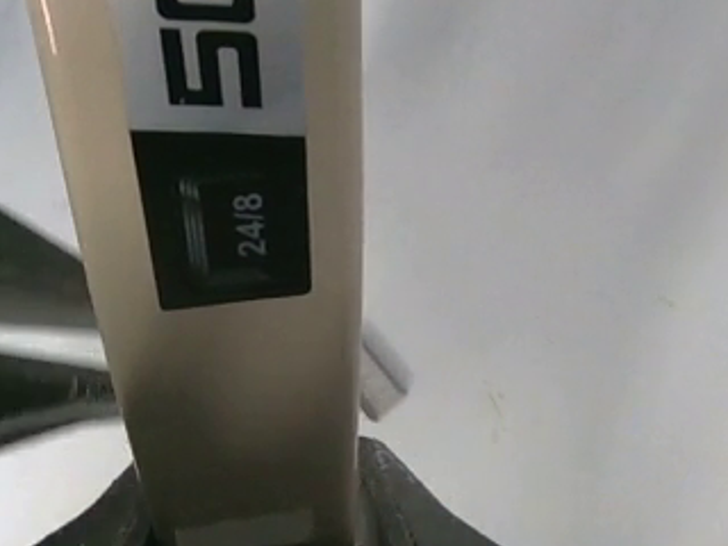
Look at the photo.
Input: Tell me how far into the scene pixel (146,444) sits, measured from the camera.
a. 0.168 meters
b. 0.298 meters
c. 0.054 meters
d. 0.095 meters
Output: d
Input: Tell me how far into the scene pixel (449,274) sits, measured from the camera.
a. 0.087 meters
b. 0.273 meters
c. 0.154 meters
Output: b
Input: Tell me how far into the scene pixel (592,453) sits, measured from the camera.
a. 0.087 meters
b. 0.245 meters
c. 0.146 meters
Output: b
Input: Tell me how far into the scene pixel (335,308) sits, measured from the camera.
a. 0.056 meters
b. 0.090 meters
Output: b
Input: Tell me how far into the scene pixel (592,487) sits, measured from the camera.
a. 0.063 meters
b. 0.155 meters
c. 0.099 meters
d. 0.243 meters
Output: d
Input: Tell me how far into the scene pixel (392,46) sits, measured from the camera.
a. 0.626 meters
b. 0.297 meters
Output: b
